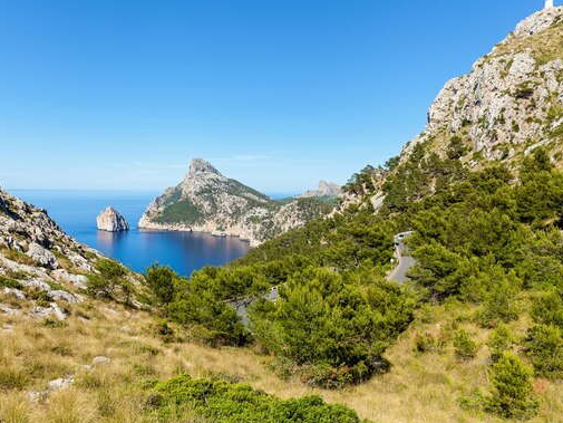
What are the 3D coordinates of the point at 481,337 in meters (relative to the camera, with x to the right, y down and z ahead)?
(12.02, 7.62, 19.28)

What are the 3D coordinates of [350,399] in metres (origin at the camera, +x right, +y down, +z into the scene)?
(2.74, 7.47, 12.59)

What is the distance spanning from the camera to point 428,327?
74.4 ft

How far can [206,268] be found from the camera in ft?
112

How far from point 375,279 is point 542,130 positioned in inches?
2877

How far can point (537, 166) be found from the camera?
4485 centimetres

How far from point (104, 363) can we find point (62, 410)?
18.2 feet

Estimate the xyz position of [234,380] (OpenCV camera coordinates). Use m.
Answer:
(-1.68, 6.03, 11.23)

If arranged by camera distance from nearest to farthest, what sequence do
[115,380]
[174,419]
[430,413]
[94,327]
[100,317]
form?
[174,419] → [115,380] → [430,413] → [94,327] → [100,317]

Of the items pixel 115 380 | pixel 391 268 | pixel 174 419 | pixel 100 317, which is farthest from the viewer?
pixel 391 268

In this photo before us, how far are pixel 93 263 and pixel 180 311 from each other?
80.1 feet

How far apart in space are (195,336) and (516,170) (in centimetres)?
5978

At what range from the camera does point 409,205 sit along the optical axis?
73.9 m

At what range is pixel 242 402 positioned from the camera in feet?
22.8

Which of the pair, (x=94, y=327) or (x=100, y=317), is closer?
(x=94, y=327)

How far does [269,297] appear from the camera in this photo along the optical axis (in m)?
39.1

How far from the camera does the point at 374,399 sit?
12.8 m

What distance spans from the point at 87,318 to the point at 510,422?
829 inches

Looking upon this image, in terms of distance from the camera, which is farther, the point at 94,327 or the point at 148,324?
the point at 148,324

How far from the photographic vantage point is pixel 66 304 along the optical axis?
1953cm

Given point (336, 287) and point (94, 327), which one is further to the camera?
point (336, 287)

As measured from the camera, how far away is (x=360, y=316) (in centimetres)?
1708

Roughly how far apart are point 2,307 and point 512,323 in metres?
28.0
